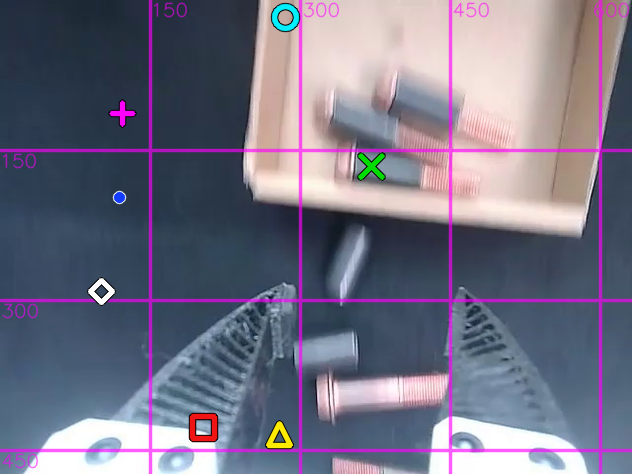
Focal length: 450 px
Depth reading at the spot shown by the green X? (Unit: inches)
9.0 in.
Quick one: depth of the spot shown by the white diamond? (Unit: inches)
11.2 in.
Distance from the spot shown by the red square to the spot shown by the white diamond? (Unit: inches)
9.1 in.
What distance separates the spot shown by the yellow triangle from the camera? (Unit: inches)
11.0 in.
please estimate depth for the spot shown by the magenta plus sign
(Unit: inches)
10.7 in.
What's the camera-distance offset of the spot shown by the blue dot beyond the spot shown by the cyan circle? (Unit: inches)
2.0 in.
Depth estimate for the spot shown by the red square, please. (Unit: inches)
3.2 in.
